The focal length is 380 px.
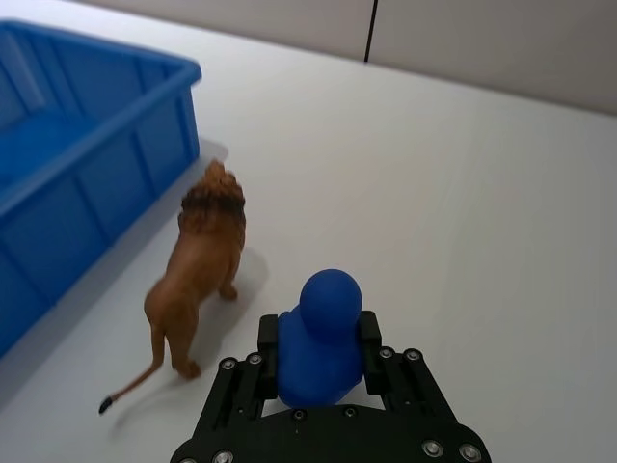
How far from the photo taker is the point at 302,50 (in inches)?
18.40

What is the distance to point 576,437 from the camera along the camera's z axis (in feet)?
0.58

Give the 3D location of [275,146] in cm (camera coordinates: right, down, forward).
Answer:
(-2.7, -7.3, 32.3)

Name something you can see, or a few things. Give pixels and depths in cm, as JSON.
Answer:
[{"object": "white table", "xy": [463, 193], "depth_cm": 29.3}, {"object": "small blue toy", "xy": [327, 302], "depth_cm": 14.8}, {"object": "reddish-brown doll", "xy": [198, 265], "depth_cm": 17.1}]

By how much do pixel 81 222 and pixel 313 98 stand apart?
254 mm

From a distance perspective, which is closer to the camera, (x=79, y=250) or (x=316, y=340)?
(x=316, y=340)

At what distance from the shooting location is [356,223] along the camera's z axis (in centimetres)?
26.5

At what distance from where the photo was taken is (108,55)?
0.897 feet

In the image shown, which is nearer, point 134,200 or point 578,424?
point 578,424

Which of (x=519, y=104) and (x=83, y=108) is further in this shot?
(x=519, y=104)

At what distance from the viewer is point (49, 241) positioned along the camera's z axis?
18.9cm

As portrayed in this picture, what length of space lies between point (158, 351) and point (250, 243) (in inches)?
3.92

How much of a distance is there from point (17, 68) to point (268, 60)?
239 mm

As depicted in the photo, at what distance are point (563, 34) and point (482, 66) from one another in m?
0.07

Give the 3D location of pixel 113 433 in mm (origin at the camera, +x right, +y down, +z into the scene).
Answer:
(-86, 89, 167)

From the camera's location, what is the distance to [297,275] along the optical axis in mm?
232

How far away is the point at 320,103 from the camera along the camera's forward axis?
376 mm

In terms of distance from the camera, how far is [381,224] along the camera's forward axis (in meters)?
0.27
